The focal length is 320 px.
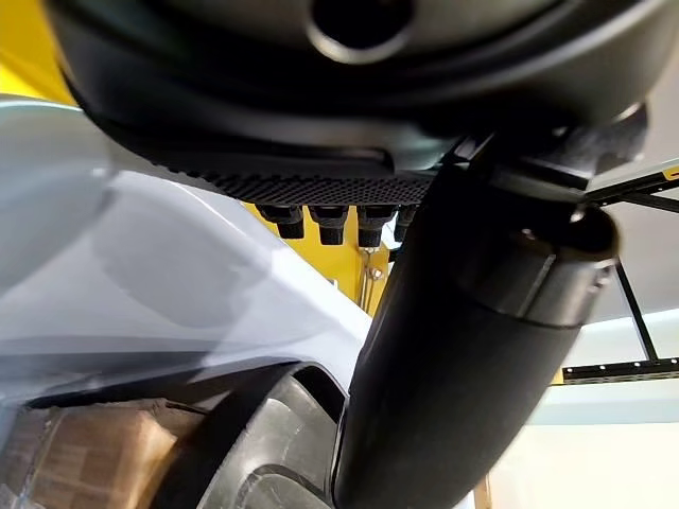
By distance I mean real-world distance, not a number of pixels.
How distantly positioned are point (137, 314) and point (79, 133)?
9.4 cm

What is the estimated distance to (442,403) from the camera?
65 mm

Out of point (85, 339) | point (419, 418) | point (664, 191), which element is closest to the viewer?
point (419, 418)

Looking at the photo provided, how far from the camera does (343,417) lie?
9.3cm

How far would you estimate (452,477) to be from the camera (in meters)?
0.075

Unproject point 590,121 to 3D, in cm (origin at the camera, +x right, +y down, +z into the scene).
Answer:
(3.6, -2.2, 4.9)

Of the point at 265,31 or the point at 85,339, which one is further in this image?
the point at 85,339

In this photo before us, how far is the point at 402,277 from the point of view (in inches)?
2.55

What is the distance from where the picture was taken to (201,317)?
15.9 cm

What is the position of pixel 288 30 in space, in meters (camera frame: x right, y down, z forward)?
(-0.009, -0.030, 0.041)

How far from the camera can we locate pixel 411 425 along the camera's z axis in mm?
69

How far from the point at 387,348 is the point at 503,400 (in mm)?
24

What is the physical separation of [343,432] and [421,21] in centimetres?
9.0

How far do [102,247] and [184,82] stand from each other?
0.091 metres

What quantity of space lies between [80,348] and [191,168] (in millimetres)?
164

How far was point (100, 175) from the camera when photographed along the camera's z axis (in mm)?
90

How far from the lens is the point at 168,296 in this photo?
14.1 cm

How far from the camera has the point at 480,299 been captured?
2.12 inches

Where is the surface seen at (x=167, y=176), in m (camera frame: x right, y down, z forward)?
(-0.055, -0.026, 0.095)

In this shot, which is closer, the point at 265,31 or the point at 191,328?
the point at 265,31

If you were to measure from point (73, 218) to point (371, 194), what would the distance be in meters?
0.092

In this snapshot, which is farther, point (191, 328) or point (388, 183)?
point (191, 328)

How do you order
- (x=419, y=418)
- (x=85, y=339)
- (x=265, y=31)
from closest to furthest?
(x=265, y=31)
(x=419, y=418)
(x=85, y=339)
